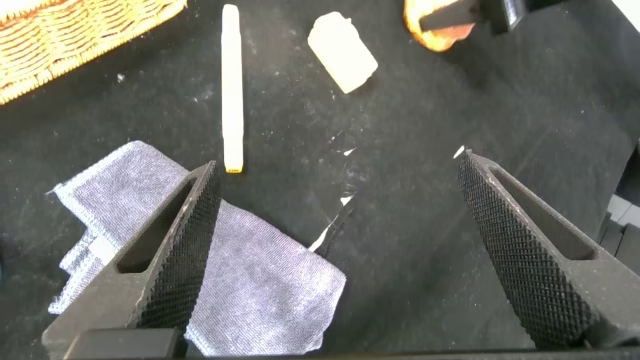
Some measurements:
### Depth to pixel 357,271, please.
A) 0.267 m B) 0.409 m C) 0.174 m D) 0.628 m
A

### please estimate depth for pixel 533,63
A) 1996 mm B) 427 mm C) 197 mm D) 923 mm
B

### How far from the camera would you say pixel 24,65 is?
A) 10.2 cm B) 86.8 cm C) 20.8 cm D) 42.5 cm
C

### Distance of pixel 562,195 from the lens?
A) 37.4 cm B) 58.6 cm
A

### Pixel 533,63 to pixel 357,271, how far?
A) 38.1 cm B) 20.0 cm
A

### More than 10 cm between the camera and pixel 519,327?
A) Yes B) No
A

